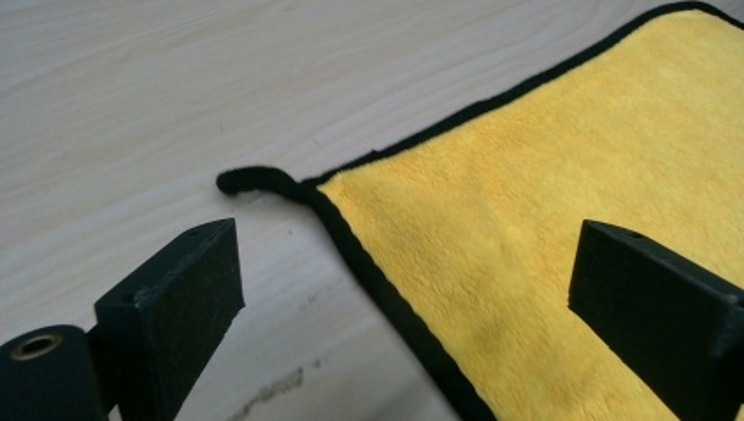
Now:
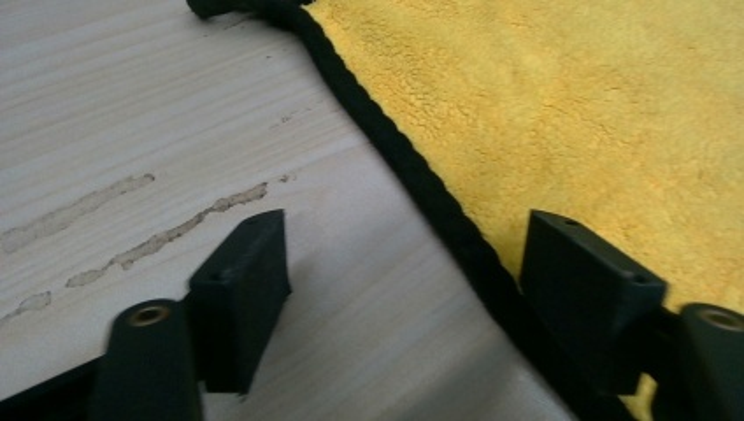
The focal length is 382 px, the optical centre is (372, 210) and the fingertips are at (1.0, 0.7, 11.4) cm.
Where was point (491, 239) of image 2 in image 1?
[502, 418]
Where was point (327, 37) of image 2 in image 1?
[343, 217]
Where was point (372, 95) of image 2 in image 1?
[388, 275]
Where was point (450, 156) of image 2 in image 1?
[459, 335]
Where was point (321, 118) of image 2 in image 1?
[344, 297]
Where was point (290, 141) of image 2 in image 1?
[318, 323]
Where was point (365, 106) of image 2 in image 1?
[383, 287]
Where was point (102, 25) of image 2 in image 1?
[137, 200]
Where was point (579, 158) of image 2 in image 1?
[566, 329]
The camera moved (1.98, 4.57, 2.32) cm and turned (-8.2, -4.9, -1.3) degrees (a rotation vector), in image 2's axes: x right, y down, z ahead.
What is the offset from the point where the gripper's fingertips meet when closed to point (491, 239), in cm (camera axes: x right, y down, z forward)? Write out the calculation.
Same point in image 1: (502, 418)
Lens distortion: small
With the camera's turn undone = (502, 418) rotated by (8.2, 4.9, 1.3) degrees = (526, 360)
Disparity in y = 360 − 239 = 121 px
Pixels from centre = 360 − 210 = 150 px
Depth = (focal length × move down − pixels from centre × move ahead) / disparity = (382 × 4.57 − 150 × 2.32) / 121 = (1745.74 − 348) / 121 = 1397.74 / 121 = 11.6 cm
Right of the camera = (x − centre x) × depth / focal length = (491 − 372) × 11.6 / 382 = 3.6 cm
Down from the camera = (y − centre y) × depth / focal length = (239 − 210) × 11.6 / 382 = 0.9 cm
From the fingertips = (right, down, depth) − fingertips = (3.6, 0.9, 11.6) − (1.0, 0.7, 11.4) = (2.6, 0.2, 0.2) cm
Would closing now pinch that exact spot? maybe
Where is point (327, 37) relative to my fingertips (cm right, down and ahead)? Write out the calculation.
Same point in image 1: (343, 217)
Lens distortion: small
With the camera's turn undone = (343, 217) rotated by (8.2, 4.9, 1.3) degrees = (376, 162)
Disparity in y = 162 − 37 = 125 px
Pixels from centre = 162 − 210 = -48 px
Depth = (focal length × move down − pixels from centre × move ahead) / disparity = (382 × 4.57 − (-48) × 2.32) / 125 = (1745.74 − (-111.36)) / 125 = 1857.1 / 125 = 14.9 cm
Right of the camera = (x − centre x) × depth / focal length = (327 − 372) × 14.9 / 382 = -1.8 cm
Down from the camera = (y − centre y) × depth / focal length = (37 − 210) × 14.9 / 382 = -6.7 cm
From the fingertips = (right, down, depth) − fingertips = (-1.8, -6.7, 14.9) − (1.0, 0.7, 11.4) = (-2.8, -7.4, 3.5) cm
Would closing now pinch that exact spot? no
